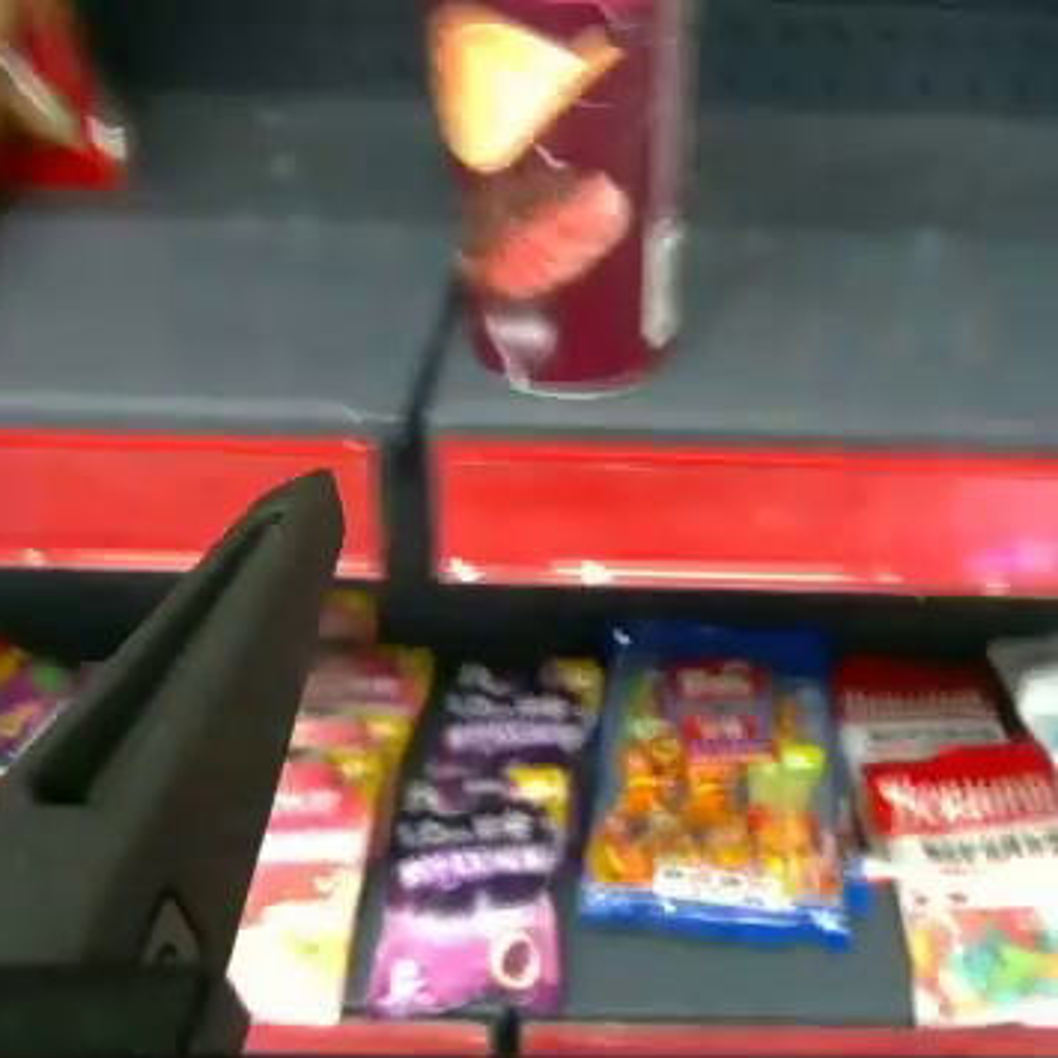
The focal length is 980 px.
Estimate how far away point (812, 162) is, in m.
0.45
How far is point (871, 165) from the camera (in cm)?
44.4
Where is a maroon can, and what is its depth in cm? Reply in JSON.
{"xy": [564, 73], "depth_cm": 23.4}
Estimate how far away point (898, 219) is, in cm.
40.1
